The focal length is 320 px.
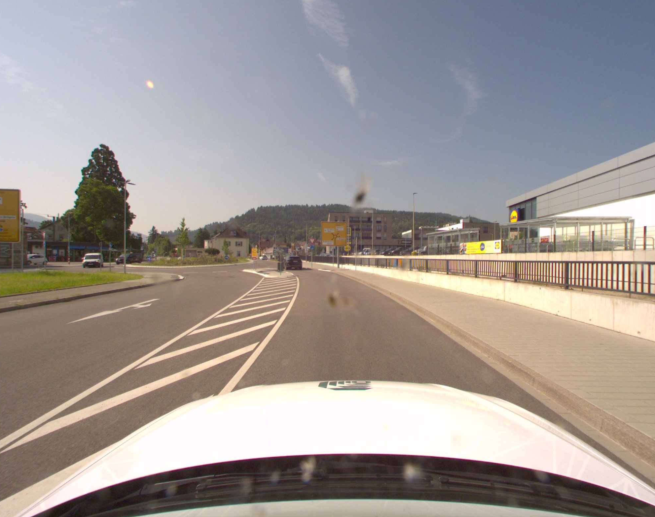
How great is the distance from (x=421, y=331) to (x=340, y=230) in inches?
1265

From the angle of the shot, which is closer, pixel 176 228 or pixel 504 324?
pixel 504 324

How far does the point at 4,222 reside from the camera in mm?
22810

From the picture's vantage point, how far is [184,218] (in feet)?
165

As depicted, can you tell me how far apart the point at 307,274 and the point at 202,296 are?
51.2 feet

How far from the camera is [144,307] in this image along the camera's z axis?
425 inches

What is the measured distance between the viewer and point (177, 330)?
7126 millimetres

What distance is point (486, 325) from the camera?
6534mm

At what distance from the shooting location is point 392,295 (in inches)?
510

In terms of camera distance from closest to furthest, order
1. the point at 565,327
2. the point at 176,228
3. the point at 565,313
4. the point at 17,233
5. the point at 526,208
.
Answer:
the point at 565,327 → the point at 565,313 → the point at 17,233 → the point at 526,208 → the point at 176,228

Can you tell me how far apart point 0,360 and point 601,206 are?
1277 inches

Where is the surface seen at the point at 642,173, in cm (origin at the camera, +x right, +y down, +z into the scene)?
(2028, -541, 1977)

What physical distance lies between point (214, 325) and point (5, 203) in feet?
82.4

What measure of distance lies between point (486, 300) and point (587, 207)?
884 inches

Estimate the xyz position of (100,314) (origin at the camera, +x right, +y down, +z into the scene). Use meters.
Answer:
(-6.62, 1.62, 9.66)

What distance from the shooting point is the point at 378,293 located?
1399 cm

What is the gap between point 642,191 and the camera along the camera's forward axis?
19.9 m

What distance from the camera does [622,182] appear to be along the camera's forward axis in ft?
70.7

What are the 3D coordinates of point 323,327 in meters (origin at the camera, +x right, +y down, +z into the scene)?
(-0.08, 1.54, 7.26)

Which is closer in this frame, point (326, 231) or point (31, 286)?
point (31, 286)

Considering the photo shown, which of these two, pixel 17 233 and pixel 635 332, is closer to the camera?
pixel 635 332

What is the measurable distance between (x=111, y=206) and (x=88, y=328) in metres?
77.6

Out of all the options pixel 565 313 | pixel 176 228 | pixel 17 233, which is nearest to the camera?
pixel 565 313
